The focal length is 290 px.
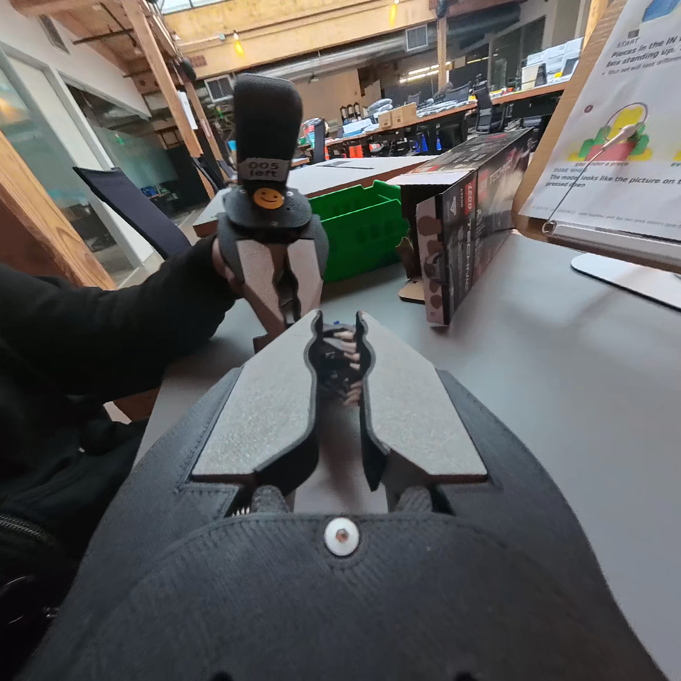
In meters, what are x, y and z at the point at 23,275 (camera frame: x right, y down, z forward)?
(-0.381, -0.078, 0.343)

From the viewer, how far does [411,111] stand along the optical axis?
270.7 cm

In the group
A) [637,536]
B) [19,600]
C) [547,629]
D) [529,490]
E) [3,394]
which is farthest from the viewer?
[3,394]

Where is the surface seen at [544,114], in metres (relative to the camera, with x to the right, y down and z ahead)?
(1.259, -1.400, 1.766)

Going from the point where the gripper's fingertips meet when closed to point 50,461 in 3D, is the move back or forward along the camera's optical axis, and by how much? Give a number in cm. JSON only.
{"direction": "forward", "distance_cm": 14.4}

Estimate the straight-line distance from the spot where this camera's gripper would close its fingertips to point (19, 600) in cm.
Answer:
31.8

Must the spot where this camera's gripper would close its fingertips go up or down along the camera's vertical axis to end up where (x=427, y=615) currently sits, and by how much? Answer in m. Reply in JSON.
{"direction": "down", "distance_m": 0.054}

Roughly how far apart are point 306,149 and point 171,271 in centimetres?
567.6

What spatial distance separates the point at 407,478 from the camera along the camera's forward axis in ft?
0.217

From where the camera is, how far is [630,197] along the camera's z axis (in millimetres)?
251

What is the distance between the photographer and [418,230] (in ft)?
0.908

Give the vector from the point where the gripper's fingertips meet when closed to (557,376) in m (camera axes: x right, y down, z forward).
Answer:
(0.183, 0.044, 0.088)

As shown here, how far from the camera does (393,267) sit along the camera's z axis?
0.484 metres

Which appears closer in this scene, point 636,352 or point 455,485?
point 455,485

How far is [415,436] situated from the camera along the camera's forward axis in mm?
73

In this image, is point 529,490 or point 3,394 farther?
point 3,394

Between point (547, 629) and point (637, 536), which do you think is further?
point (637, 536)

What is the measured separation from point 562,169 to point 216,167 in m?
5.934

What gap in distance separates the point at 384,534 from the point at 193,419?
0.055m

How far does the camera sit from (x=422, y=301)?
1.250 ft

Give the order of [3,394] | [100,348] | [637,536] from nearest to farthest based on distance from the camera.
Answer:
[637,536]
[3,394]
[100,348]

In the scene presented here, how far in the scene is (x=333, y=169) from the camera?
1220 mm

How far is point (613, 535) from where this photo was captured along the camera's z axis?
15.3cm

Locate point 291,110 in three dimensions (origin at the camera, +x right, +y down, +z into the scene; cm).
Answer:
(-3.3, -15.1, 18.8)

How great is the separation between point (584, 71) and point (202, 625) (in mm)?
482

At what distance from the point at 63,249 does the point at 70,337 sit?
686mm

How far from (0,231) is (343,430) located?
40.11 inches
